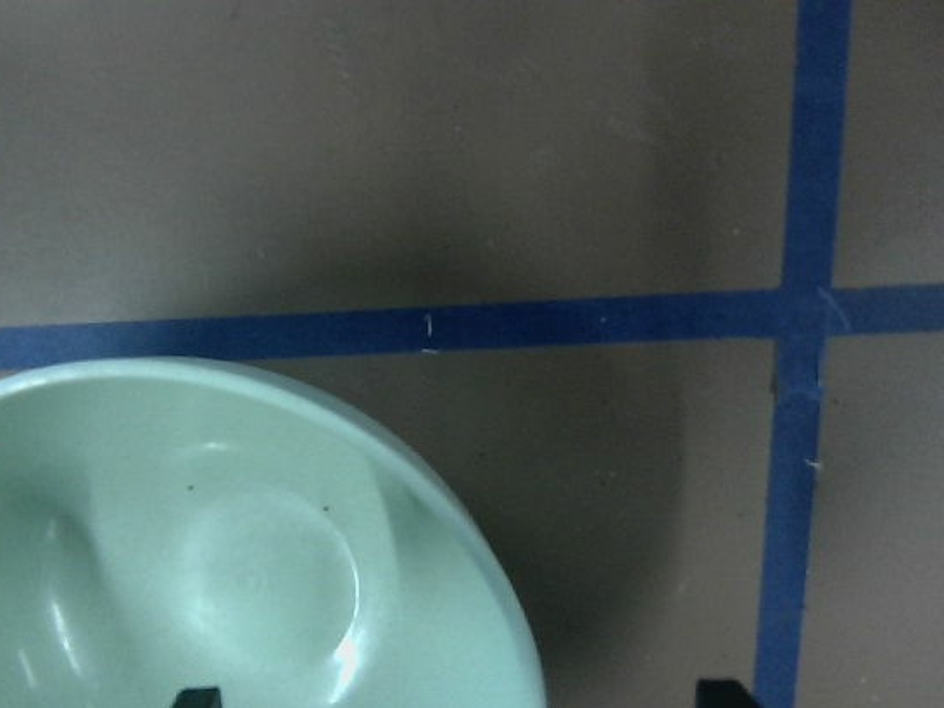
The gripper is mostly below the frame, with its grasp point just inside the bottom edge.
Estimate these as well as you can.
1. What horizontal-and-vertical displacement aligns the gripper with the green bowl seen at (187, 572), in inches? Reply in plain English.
In the wrist camera view, aligning the jaws with the green bowl seen at (187, 572) takes a move of 2.4 in left and 0.6 in up.
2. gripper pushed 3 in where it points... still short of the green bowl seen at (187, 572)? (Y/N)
N
